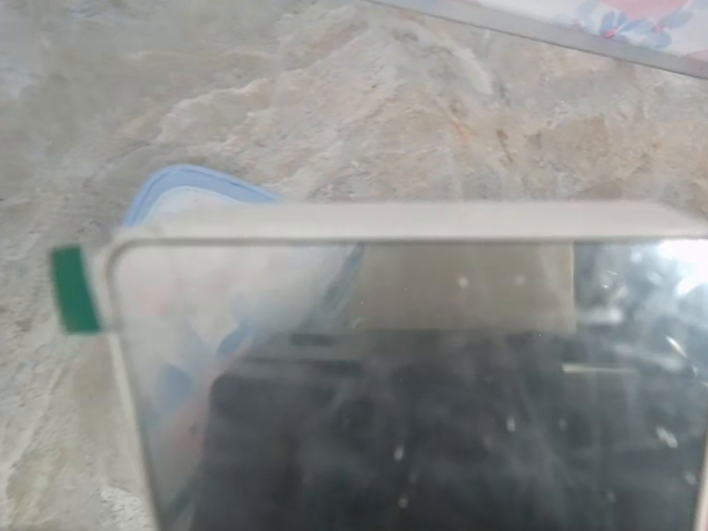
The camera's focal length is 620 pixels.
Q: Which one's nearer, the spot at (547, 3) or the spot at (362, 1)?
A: the spot at (362, 1)
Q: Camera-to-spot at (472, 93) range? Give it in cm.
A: 52.2 centimeters
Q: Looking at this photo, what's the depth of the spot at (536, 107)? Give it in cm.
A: 54.5 centimeters
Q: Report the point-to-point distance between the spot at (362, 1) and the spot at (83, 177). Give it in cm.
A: 25.1 centimeters
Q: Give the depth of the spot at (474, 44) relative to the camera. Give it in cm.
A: 54.2 centimeters
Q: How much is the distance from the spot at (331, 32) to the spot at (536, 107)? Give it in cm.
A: 18.7 centimeters
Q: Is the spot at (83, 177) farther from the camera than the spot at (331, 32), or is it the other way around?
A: the spot at (331, 32)
